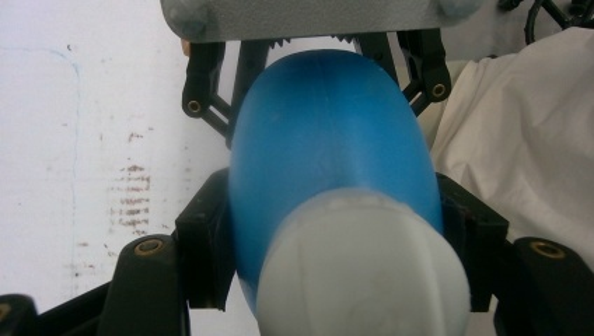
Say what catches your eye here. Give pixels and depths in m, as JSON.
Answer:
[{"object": "white cap", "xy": [360, 269], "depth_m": 0.054}]

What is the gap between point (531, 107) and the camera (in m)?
0.361

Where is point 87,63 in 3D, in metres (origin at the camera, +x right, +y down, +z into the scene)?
(-0.218, -0.109, 0.314)

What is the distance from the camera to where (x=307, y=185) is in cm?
7.3

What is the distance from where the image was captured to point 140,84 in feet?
1.034

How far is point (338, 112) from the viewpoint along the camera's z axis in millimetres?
80

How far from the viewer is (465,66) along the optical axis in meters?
0.446

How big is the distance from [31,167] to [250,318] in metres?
0.276

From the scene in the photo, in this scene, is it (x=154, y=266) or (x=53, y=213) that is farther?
(x=53, y=213)

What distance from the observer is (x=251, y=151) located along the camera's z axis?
0.083 m

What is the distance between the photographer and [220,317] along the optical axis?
0.316 m

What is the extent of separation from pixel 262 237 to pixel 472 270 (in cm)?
5.4

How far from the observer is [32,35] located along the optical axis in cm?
31.2

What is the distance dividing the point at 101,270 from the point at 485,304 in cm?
35.2

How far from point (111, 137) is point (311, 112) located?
1.005ft

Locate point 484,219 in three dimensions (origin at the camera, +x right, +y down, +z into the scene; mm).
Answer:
(47, 13, 77)

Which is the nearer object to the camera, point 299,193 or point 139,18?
point 299,193

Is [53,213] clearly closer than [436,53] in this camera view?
No
